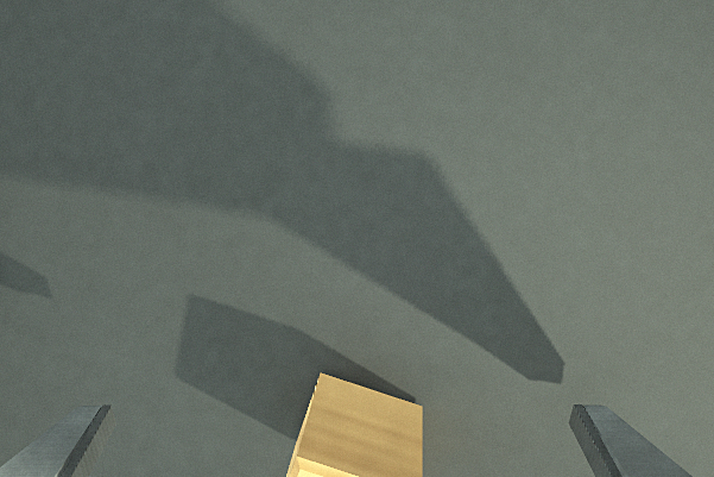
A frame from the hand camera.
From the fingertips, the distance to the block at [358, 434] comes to 0.6 cm.
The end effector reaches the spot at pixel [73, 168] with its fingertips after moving 6.3 cm left, 5.0 cm up and 2.6 cm forward.
